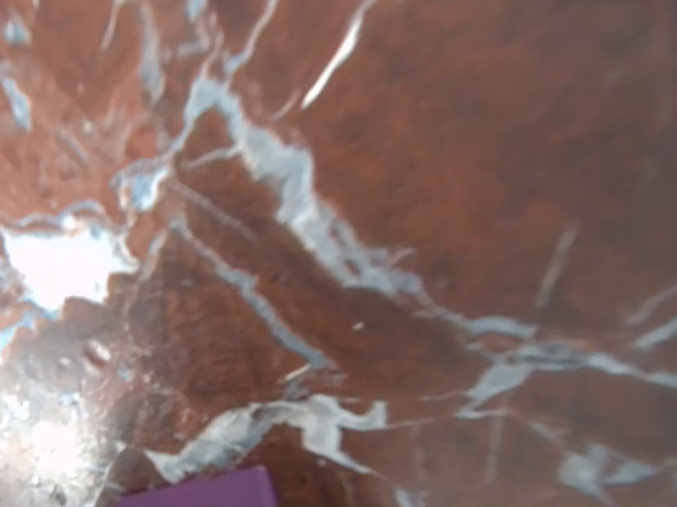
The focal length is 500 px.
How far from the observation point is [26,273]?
76 millimetres

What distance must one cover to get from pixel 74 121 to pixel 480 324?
74 mm

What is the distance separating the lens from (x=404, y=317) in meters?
0.089

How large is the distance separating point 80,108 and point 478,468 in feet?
0.294

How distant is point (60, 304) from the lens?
0.078 meters

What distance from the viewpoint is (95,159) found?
0.251ft

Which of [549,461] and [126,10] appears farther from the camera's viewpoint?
[549,461]

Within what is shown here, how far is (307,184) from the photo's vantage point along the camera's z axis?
0.274 ft

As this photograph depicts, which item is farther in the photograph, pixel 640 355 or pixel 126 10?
pixel 640 355

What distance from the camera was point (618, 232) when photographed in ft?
0.309

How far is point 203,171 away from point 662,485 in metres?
0.096

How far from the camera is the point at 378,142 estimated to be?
0.278 feet

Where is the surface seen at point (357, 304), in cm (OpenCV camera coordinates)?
(0.2, 0.8, 8.7)

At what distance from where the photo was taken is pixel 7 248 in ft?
0.246

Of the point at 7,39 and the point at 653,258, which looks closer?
the point at 7,39

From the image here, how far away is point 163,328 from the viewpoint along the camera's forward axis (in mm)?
82

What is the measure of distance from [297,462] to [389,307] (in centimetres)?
3.1

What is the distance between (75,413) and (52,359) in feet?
0.033

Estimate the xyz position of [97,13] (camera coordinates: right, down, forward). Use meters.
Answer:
(-0.037, -0.034, 0.074)

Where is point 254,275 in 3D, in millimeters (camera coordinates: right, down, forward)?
(-15, 4, 83)
